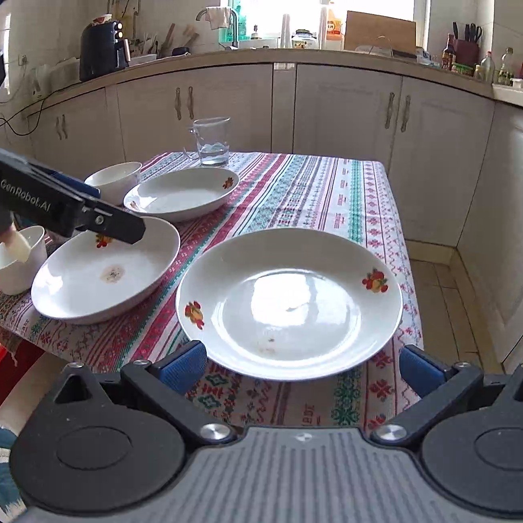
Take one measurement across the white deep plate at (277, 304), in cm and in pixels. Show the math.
Actual span: about 17.6 cm
Opposite edges: (176, 304), (402, 304)
Span in the image = 402 - 176 = 226 px
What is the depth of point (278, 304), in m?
0.261
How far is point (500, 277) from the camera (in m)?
0.814
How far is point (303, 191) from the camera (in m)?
0.477
